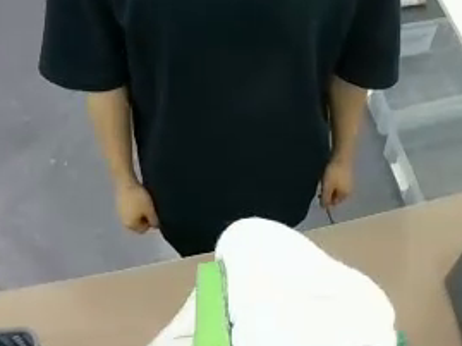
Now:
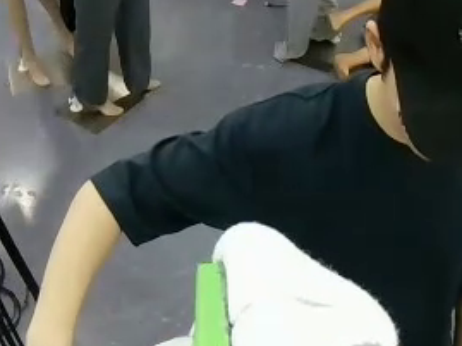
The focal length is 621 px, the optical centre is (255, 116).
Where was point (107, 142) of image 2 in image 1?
out of view
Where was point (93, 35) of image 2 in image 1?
out of view
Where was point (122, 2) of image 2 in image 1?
out of view
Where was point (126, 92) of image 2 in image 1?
out of view
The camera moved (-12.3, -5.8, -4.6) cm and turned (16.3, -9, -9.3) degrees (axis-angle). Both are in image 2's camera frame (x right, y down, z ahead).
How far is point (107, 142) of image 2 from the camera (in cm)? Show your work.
Same point in image 1: out of view, so can't triangulate
Estimated depth ≈ 267.0 cm
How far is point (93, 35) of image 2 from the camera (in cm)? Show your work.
Same point in image 1: out of view, so can't triangulate
Estimated depth ≈ 243.2 cm
